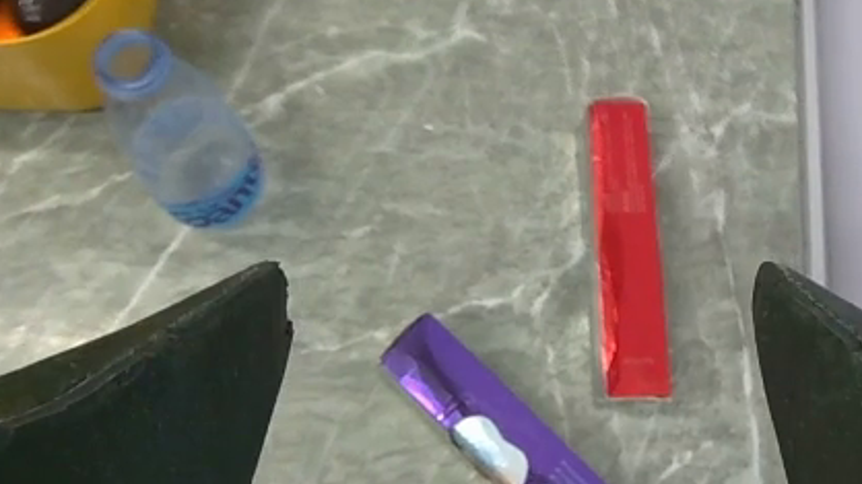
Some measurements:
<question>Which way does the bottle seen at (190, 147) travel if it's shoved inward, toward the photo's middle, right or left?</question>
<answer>right</answer>
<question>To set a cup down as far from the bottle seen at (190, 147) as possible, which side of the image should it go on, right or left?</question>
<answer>right</answer>
